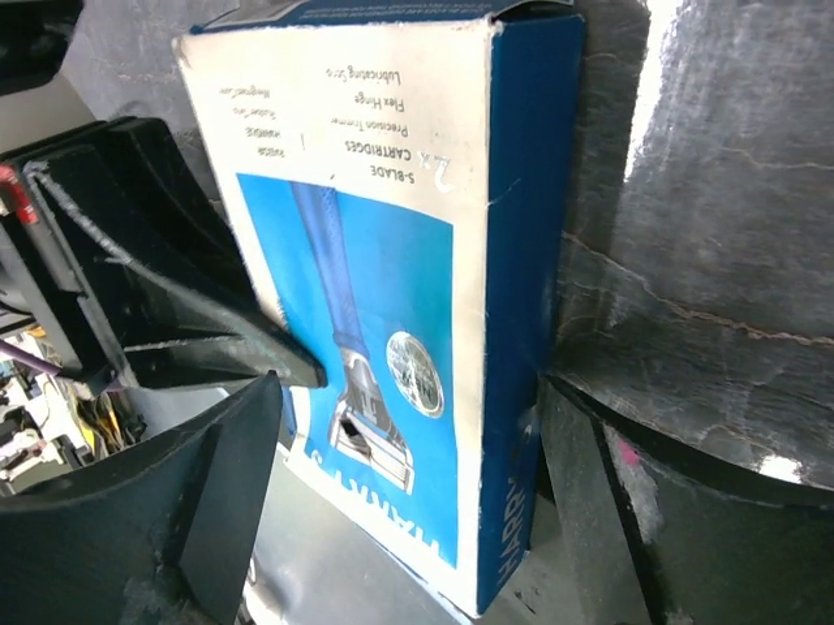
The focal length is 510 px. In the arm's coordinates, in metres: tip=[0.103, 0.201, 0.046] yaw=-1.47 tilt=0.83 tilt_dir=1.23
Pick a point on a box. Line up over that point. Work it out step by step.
Box: pixel (388, 139)
Going straight down, the gripper lands at: (414, 380)
Gap right in the image ≈ -0.003 m
Gap up in the image ≈ 0.070 m
Image right, in the arm's axes = (cos(yaw), sin(yaw)) = (cos(-1.47), sin(-1.47)) = (0.101, -0.995)
Image up, in the arm's axes = (-sin(yaw), cos(yaw)) = (0.995, 0.101)
Move = gap right × image right + gap up × image up = -0.003 × (0.101, -0.995) + 0.070 × (0.995, 0.101) = (0.069, 0.010) m
Target = tip + move = (0.103, 0.201) + (0.069, 0.010) = (0.172, 0.211) m
Length of the move = √(0.069² + 0.010²) = 0.070 m
Lined up before the move (within 0.02 m)? 0.070 ≥ 0.02, so no
